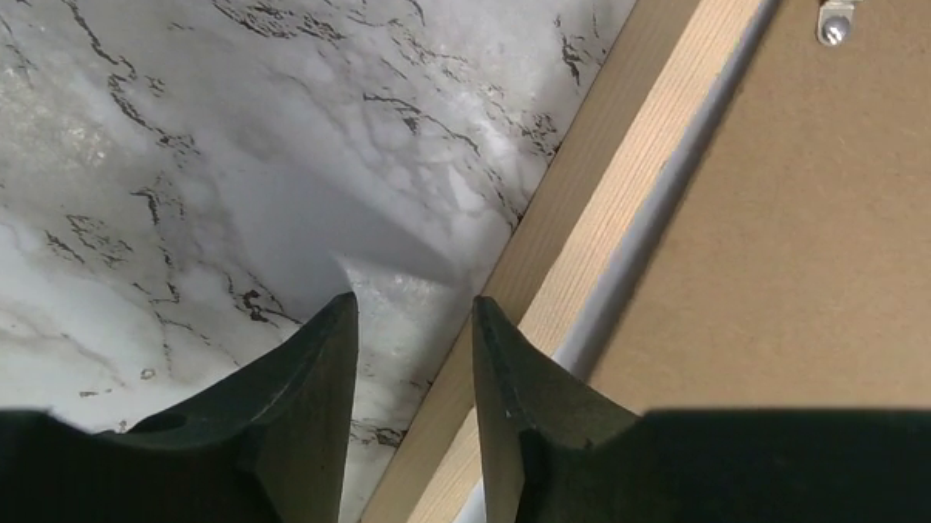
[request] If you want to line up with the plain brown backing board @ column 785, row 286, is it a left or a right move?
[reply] Right.
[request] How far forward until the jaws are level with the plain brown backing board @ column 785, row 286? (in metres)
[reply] About 0.027 metres.
